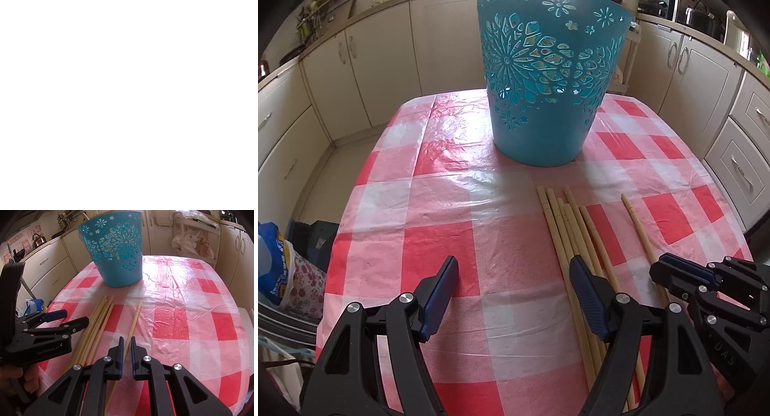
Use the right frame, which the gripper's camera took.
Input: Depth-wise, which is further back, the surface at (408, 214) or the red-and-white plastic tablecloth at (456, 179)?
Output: The more distant is the red-and-white plastic tablecloth at (456, 179).
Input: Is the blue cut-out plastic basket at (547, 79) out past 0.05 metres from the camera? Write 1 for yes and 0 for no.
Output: 1
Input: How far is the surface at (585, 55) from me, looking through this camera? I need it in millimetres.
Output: That's 92 millimetres.
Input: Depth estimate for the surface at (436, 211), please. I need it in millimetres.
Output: The camera is 151 millimetres from the surface at (436, 211).
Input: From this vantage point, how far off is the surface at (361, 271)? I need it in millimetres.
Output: Approximately 112 millimetres.
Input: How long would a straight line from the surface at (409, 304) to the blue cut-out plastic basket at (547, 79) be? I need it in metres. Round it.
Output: That's roughly 0.15 metres.
